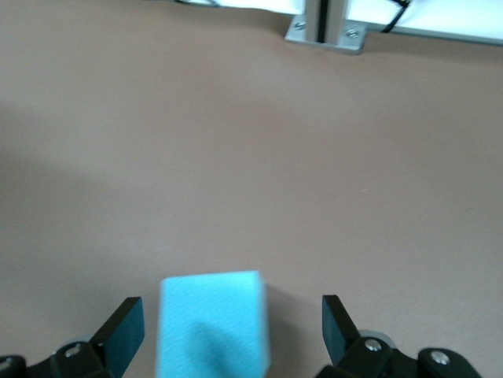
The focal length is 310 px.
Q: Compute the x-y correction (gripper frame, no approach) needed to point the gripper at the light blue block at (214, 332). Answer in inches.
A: left: 0.5 inches and down: 0.9 inches
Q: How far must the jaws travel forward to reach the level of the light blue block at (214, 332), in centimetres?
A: 0.8 centimetres
